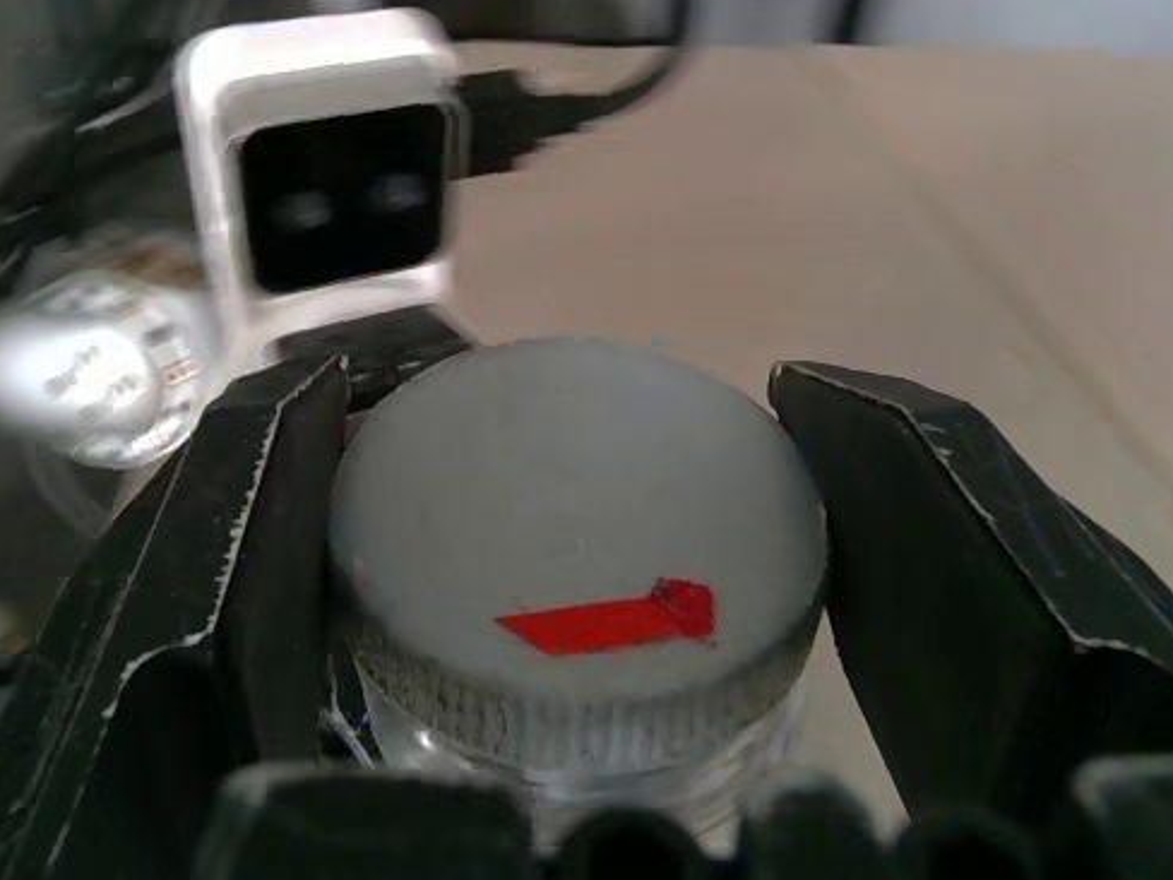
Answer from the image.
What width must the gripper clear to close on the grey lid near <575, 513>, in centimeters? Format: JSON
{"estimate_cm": 4.2}

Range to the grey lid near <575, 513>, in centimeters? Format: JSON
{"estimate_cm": 8.5}

